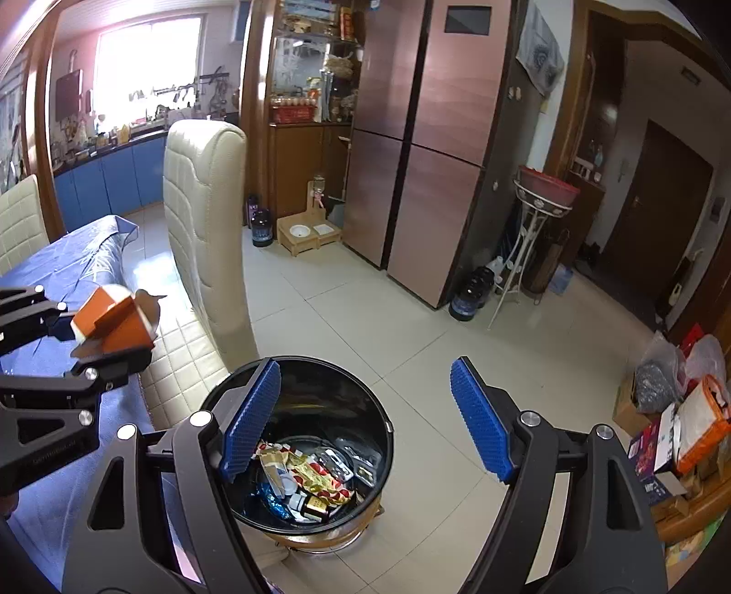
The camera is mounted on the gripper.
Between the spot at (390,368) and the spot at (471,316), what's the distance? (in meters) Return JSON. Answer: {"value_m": 0.58}
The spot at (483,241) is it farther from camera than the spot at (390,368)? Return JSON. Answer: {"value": true}
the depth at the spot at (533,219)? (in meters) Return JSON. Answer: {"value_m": 1.19}
